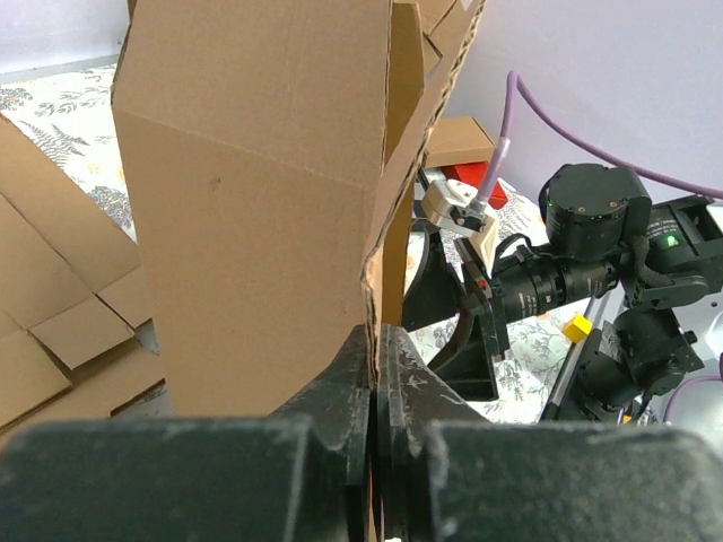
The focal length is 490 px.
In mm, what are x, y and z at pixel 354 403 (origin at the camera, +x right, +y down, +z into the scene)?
(-1, 23, 84)

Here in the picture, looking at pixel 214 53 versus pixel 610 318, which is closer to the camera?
pixel 214 53

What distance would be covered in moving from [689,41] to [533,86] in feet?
0.709

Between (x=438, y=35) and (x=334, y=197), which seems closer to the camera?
(x=334, y=197)

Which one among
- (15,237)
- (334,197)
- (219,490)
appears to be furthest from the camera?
(15,237)

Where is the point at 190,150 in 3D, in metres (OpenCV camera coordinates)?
(-0.046, -0.033, 0.135)

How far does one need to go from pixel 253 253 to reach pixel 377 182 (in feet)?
0.153

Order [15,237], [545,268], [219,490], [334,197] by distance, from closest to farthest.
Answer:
[219,490], [334,197], [545,268], [15,237]

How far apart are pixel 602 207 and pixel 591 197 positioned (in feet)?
0.038

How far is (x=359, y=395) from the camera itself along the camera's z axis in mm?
89

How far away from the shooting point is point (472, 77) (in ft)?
2.664

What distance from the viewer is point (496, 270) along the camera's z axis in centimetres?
39.3

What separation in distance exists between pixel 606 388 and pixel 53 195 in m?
0.628

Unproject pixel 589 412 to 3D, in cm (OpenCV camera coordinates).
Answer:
(27.1, 16.9, 55.8)

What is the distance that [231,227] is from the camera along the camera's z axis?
143 millimetres

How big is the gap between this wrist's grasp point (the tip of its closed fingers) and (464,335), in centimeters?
21.8

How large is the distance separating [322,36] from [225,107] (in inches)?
1.22

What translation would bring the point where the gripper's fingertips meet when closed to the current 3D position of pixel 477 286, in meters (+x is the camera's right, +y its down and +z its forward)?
(0.079, -0.009, 0.207)

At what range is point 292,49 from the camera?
0.122 m

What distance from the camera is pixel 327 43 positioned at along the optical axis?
0.390 feet

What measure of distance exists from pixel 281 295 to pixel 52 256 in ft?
1.278

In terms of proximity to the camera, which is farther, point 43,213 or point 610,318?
point 610,318

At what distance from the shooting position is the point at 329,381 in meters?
0.096

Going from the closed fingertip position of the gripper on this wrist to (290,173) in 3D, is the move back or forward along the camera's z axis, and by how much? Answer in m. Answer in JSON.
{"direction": "back", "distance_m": 0.023}

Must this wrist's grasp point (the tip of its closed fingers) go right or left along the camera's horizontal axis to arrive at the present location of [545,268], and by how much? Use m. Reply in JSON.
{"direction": "right", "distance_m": 0.143}

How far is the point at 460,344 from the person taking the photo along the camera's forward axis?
36.1cm

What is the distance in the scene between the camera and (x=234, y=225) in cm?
14.2
